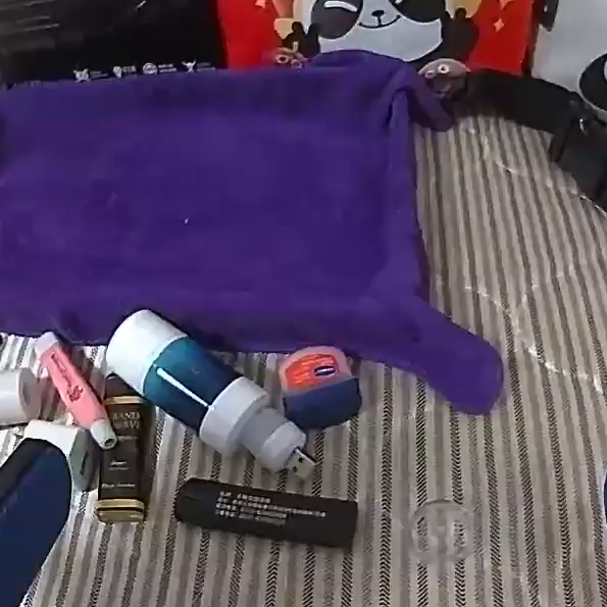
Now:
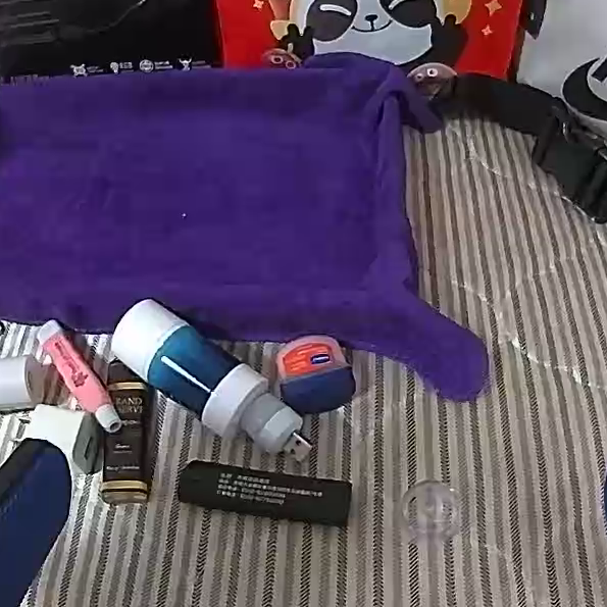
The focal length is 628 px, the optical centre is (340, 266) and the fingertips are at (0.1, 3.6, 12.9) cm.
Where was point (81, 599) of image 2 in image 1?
out of view
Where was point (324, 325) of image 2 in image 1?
[330, 335]
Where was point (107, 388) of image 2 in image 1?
[103, 402]
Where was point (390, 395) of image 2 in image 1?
[399, 408]
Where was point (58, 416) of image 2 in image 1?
[54, 431]
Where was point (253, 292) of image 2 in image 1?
[255, 300]
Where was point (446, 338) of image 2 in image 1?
[458, 347]
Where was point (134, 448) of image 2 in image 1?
[130, 465]
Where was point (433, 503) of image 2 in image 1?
[444, 524]
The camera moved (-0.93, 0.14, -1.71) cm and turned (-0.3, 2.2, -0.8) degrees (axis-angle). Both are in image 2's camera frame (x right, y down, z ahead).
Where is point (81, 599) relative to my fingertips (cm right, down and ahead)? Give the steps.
Same point in image 1: out of view, so can't triangulate
Estimated depth ≈ 24.0 cm
Right of the camera ≈ -11.9 cm
Down from the camera ≈ 15.2 cm
Offset = (right, down, depth) − fingertips = (-11.9, 15.2, 24.0) − (0.1, 3.6, 12.9) = (-12.0, 11.6, 11.1) cm
Between the fingers? no
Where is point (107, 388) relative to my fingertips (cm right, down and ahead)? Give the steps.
Same point in image 1: (103, 402)
Lens distortion: large, but it mostly cancels out here
With the camera's turn undone = (103, 402) rotated by (0.3, -2.2, 0.8) degrees = (73, 397)
Disparity in x = 73 − 107 = -34 px
Pixels from centre = 73 − 340 = -267 px
Depth = (focal length × move right − pixels from centre × move ahead) / disparity = (628 × (-0.93) − (-267) × (-1.71)) / (-34) = (-584.04 − 456.57) / (-34) = -1040.61 / (-34) = 30.6 cm
Right of the camera ≈ -12.1 cm
Down from the camera ≈ 6.3 cm
Offset = (right, down, depth) − fingertips = (-12.1, 6.3, 30.6) − (0.1, 3.6, 12.9) = (-12.2, 2.7, 17.7) cm
Between the fingers? no
